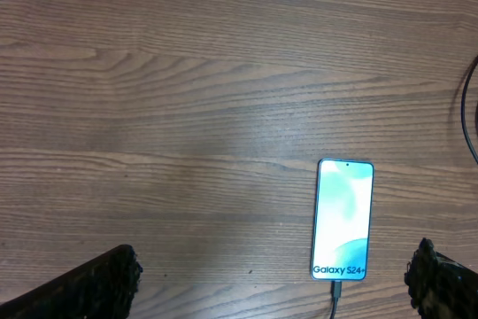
- Where's the phone near (345, 176) relative to the claw, left or right?
- right
- Give me the range from the camera to the phone near (345, 176). Answer in inches. Round it.
- 15 inches
